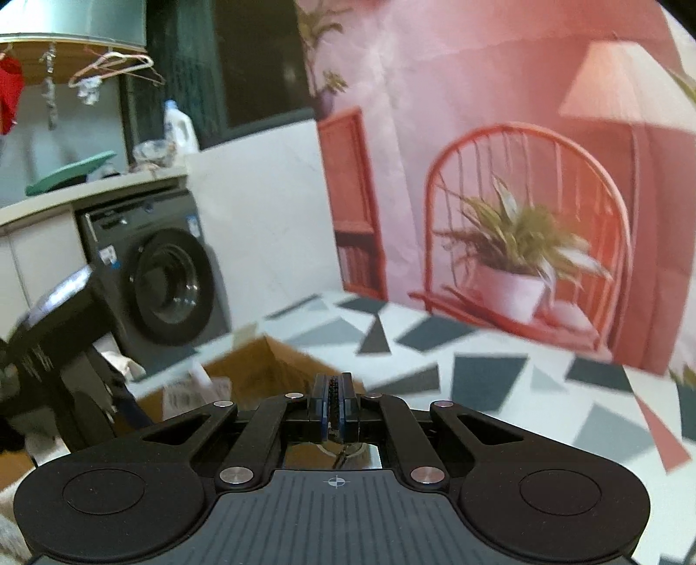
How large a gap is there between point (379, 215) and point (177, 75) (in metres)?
1.557

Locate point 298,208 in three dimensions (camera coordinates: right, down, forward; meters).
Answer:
(-0.148, -0.400, 1.316)

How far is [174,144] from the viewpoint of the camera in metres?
1.323

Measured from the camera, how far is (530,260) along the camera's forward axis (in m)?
0.471

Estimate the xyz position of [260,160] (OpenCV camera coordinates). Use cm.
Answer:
(-31.2, -61.8, 127.7)

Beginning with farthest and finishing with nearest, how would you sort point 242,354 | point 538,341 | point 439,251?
point 439,251, point 538,341, point 242,354

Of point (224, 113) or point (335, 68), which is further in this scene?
point (224, 113)

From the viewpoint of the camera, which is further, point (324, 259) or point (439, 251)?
point (324, 259)

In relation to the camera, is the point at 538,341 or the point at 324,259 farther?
the point at 324,259

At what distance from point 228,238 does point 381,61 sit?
1.105 meters

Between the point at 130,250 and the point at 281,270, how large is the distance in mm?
667

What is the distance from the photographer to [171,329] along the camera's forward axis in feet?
3.956

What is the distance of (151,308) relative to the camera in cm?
119.8

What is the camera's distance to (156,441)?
6.7cm

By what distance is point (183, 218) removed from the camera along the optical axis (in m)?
1.324

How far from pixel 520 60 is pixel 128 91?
6.618 ft

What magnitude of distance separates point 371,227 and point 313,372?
1.760 ft

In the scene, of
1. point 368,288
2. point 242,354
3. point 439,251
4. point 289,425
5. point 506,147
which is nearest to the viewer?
point 289,425

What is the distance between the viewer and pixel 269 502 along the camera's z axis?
0.049m

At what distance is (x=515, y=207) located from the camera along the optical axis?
0.463 m

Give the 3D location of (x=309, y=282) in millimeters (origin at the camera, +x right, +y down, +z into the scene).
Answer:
(-108, -98, 1427)

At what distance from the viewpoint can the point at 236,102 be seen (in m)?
1.297

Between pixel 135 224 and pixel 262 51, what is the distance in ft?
3.172
